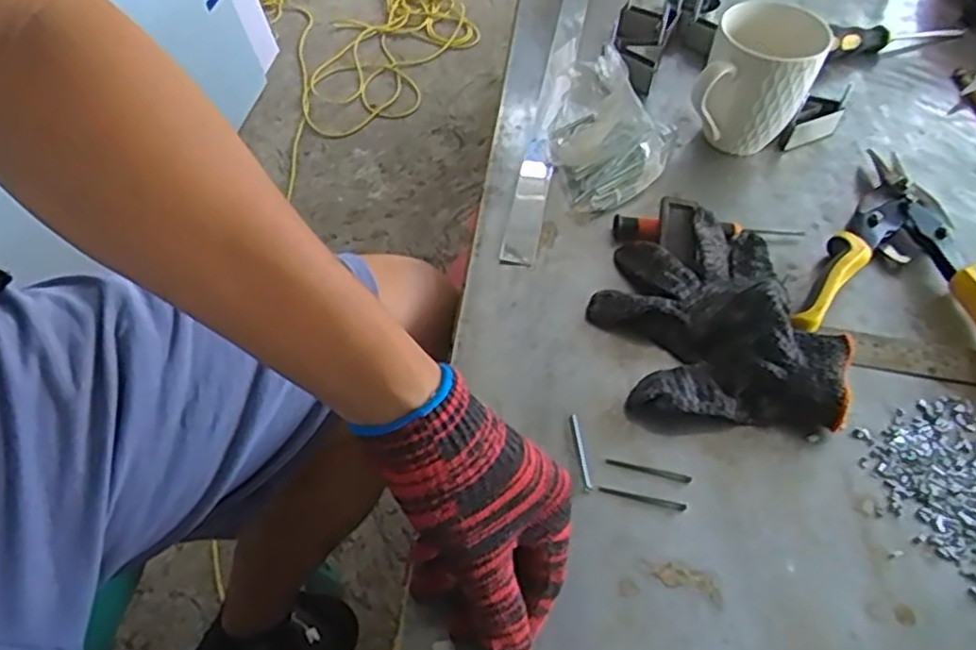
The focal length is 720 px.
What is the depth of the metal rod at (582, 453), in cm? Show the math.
Edges: (571, 414), (589, 493)
True size: about 4.9 cm
Size in pixels = sqrt((589 - 571)^2 + (493 - 414)^2) = 81 px
Depth = focal length * true size / size in pixels = 720 * 4.9 / 81 = 43.6 cm
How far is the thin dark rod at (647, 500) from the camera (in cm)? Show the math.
Edges: (596, 488), (686, 509)
True size: about 5.4 cm
Size in pixels = sqrt((686 - 596)^2 + (509 - 488)^2) = 92 px
Depth = focal length * true size / size in pixels = 720 * 5.4 / 92 = 42.3 cm
